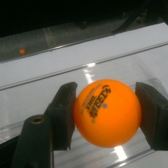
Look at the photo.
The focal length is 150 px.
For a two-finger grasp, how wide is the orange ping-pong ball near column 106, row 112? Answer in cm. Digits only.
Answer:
3.6
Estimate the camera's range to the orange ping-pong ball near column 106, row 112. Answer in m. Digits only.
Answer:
0.074
